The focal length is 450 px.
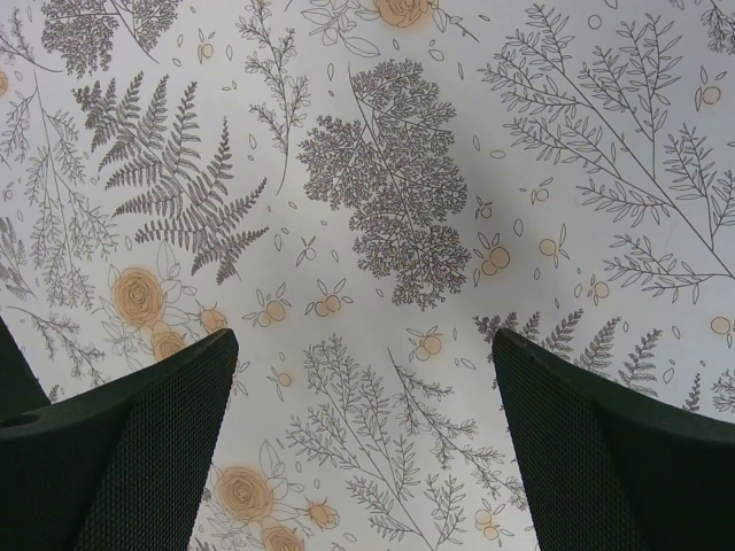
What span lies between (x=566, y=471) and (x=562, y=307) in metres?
0.150

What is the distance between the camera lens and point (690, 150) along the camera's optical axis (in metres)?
0.207

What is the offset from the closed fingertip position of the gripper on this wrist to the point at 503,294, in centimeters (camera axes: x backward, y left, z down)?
(-8.8, -7.3, -1.2)

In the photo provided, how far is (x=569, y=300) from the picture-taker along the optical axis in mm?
230

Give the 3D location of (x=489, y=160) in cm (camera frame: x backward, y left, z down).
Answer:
(-23.0, -6.2, -6.1)

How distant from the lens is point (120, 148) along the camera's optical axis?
28.2cm

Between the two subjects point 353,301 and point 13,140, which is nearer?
point 353,301

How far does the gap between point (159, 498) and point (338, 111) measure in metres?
0.206

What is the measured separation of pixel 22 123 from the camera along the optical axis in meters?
0.298

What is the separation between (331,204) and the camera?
9.98 inches

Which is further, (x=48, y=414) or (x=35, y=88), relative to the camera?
(x=35, y=88)

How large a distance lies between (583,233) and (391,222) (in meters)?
0.098

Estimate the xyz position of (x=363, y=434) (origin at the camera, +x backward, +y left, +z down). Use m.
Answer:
(-0.269, 0.003, 0.092)

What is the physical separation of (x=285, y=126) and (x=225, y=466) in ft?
0.719

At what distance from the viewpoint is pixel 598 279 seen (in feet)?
0.738

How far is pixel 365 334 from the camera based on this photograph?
0.259 meters

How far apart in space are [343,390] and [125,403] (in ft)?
0.625

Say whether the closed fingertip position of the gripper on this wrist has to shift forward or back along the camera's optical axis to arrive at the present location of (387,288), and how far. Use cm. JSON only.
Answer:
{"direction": "forward", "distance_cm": 10.3}

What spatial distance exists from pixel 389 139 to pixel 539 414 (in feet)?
0.565

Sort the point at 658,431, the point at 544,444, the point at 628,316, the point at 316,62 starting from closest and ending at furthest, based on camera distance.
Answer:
the point at 658,431, the point at 544,444, the point at 628,316, the point at 316,62

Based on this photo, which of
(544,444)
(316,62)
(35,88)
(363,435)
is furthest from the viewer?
(35,88)

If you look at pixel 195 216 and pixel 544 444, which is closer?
pixel 544 444

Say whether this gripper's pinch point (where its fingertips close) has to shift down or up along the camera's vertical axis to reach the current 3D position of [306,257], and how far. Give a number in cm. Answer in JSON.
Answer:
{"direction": "up", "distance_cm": 3.2}

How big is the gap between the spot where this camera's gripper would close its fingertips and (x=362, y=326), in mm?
110

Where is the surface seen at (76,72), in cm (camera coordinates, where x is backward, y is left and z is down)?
(-28.2, 18.4, -13.1)

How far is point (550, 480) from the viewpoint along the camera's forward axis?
0.103 metres

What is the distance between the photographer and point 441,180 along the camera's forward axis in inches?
9.33
